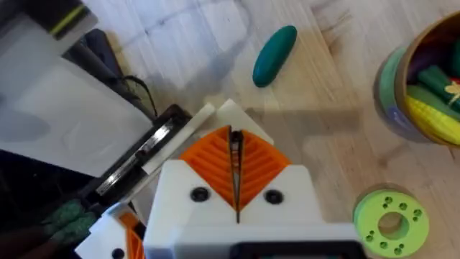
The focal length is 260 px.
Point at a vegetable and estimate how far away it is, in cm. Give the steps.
Location: (274, 55)
Endpoints: (255, 85), (290, 25)
Span in the image = sqrt((290 - 255)^2 + (85 - 25)^2) = 69 px
True span ≈ 8.9 cm
Distance = focal length * true span / span in the image = 260 * 8.9 / 69 = 33.5 cm
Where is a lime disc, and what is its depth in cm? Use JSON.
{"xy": [389, 217], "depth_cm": 35.9}
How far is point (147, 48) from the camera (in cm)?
39.2
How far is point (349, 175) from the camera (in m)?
0.365
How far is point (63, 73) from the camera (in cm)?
14.0
